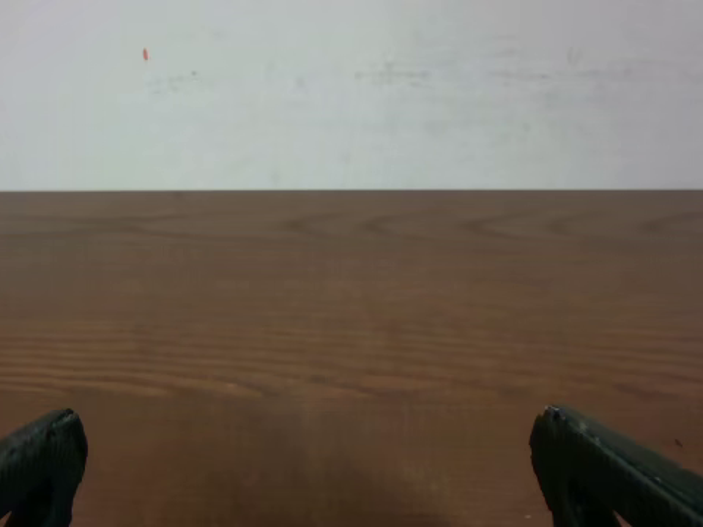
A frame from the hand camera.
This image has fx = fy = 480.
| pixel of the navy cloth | Not in view. |
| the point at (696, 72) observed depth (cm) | 56.1 |
